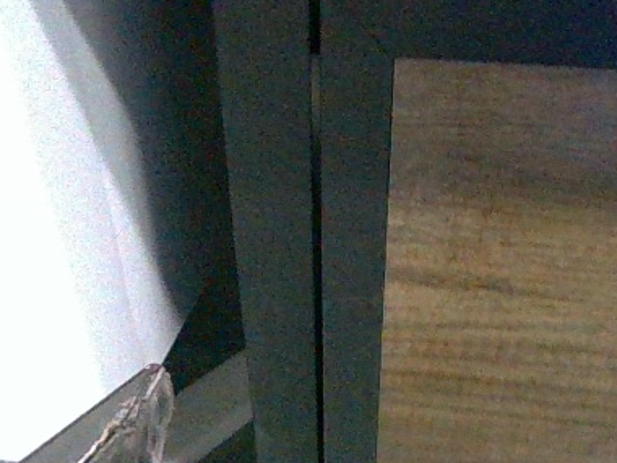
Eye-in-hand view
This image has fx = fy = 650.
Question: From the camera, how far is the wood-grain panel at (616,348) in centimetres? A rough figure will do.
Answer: roughly 27 cm

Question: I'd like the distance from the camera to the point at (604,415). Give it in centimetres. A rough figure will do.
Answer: roughly 29 cm

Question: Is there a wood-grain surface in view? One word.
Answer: Yes

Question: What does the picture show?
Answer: A close-up of a wood-grain panel set in a dark frame, with a bright white area and a translucent, pointed object to the left.

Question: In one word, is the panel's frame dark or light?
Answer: Dark

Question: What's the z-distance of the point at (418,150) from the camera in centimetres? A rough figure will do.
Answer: roughly 24 cm

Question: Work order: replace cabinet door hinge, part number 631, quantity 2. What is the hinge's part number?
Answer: The hinge's part number is 631.

